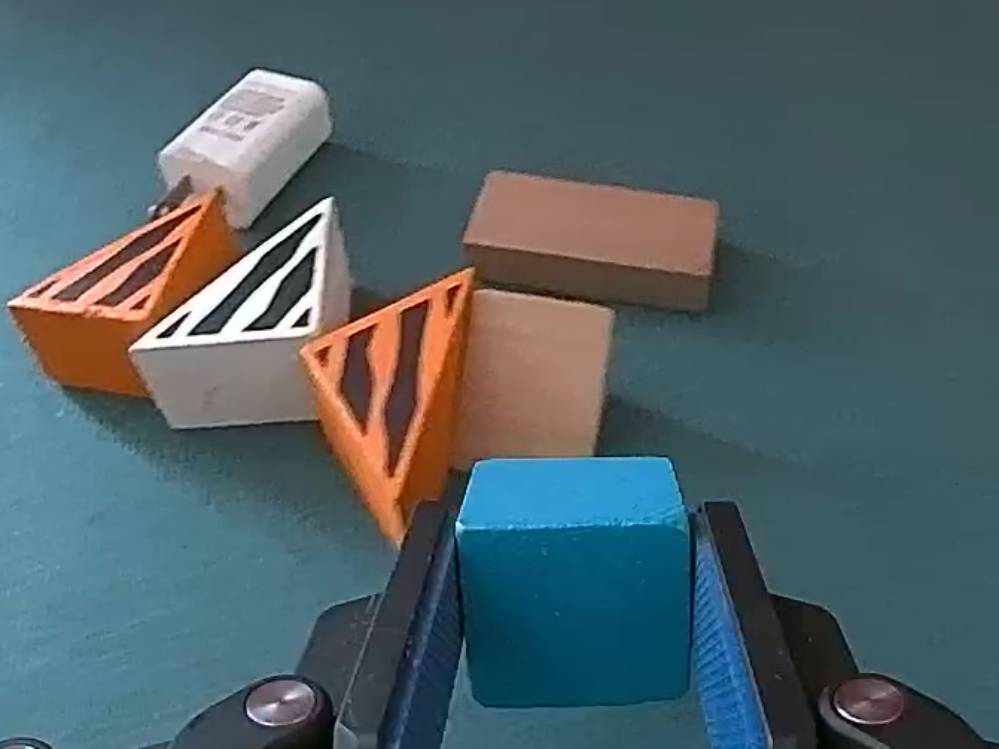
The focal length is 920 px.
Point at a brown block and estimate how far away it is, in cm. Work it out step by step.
Position in the image: (542, 233)
Endpoints: (467, 224), (712, 258)
Size in pixels = √((712 − 467)² + (258 − 224)²) = 247 px
True size ≈ 5.9 cm
Depth = focal length × true size ÷ size in pixels = 920 × 5.9 ÷ 247 = 22.0 cm
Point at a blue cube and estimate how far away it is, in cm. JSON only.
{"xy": [575, 556], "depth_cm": 11.5}
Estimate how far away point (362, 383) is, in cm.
16.7
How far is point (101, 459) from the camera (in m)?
0.186
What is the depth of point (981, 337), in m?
0.214
